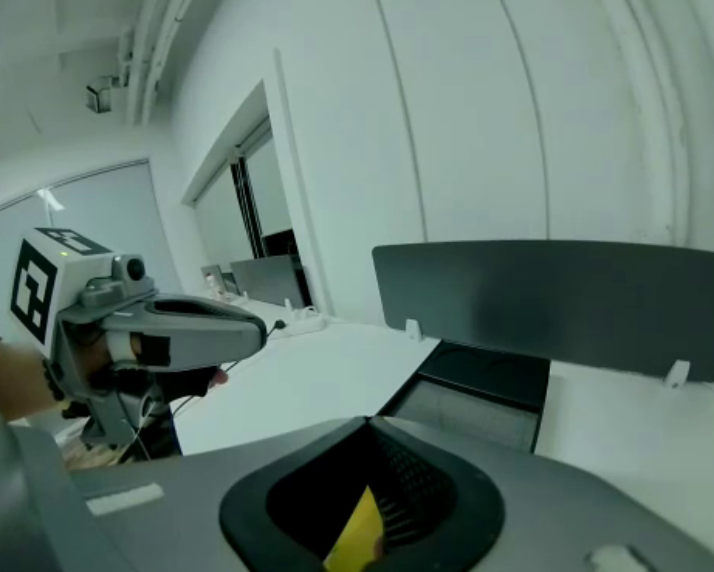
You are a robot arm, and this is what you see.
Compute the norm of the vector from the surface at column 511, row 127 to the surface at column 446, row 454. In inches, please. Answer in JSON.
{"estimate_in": 23}
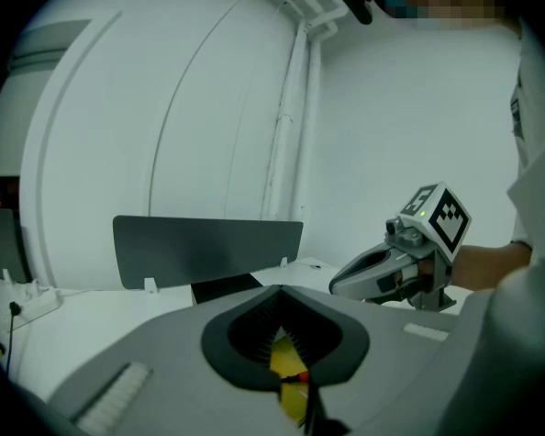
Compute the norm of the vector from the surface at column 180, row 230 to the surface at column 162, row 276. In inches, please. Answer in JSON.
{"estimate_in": 7}
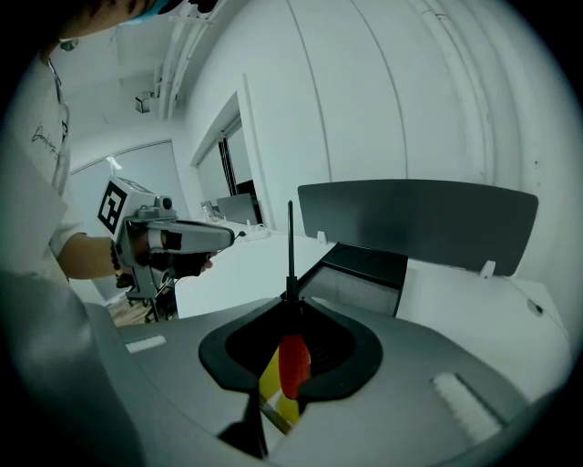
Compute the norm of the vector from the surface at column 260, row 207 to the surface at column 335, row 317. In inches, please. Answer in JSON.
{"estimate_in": 38}
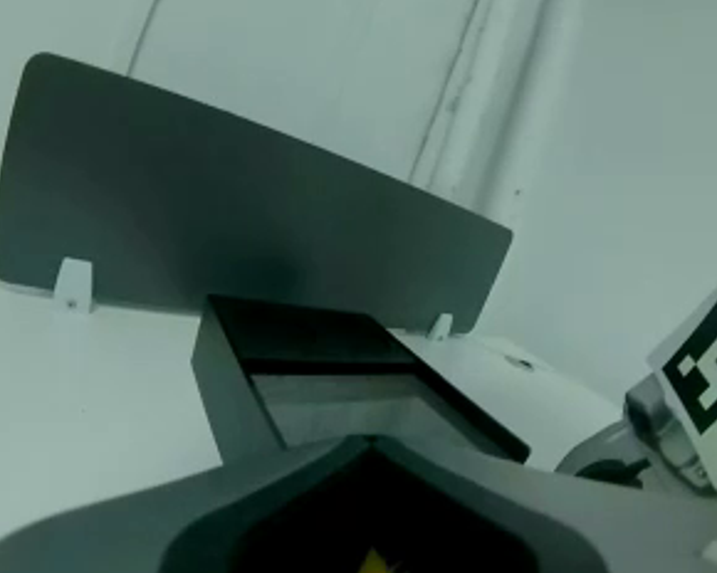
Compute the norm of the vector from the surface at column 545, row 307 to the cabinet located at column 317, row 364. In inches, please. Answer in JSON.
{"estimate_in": 28}
